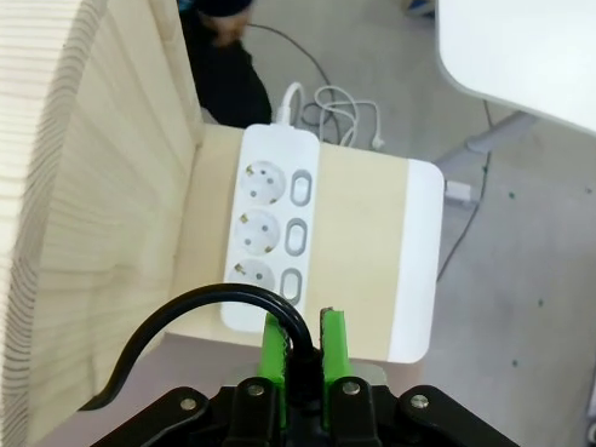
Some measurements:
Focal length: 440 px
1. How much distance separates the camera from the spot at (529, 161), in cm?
148
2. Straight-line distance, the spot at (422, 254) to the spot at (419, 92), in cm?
119
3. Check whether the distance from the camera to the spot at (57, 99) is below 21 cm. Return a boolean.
true
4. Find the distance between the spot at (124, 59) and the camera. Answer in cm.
16
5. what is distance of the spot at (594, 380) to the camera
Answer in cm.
140
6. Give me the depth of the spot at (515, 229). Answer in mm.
1438
